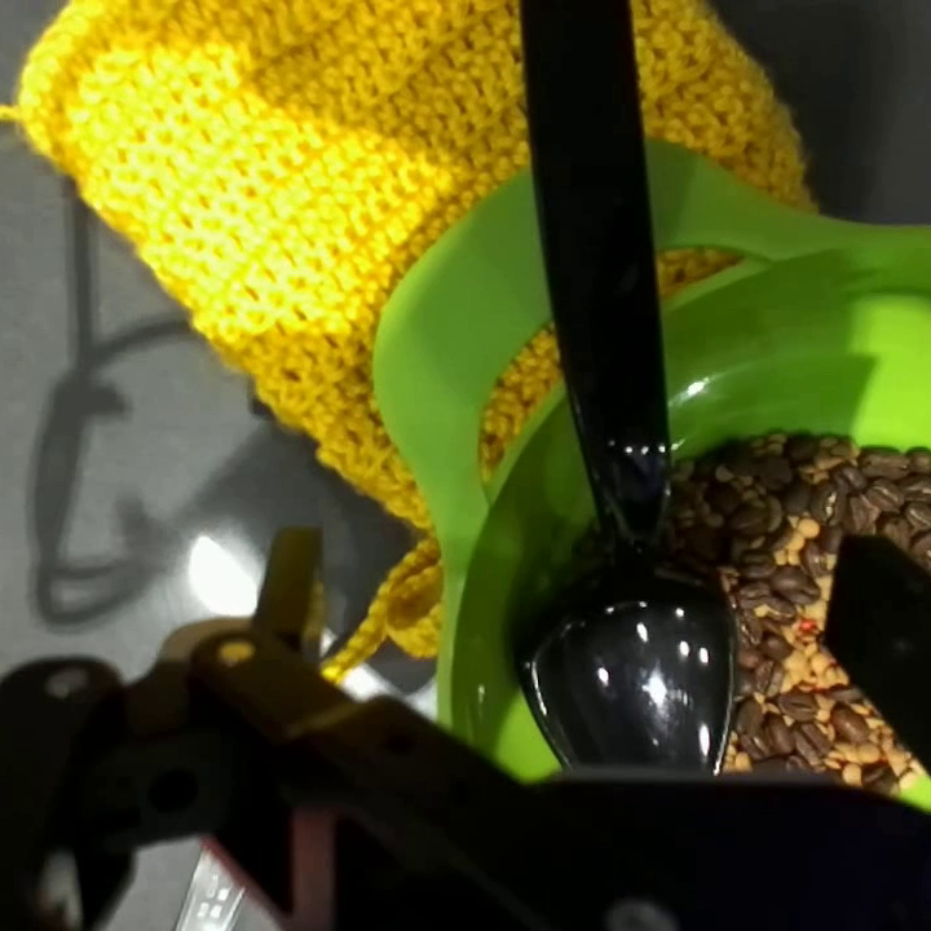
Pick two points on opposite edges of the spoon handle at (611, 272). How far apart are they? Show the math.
Physical size ≈ 2.0 cm
Endpoints: (546, 279), (654, 268)
Size in the image = √((654 − 546)² + (279 − 268)²) = 109 px
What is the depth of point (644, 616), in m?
0.231
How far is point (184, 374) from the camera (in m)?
0.291
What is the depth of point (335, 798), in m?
0.090
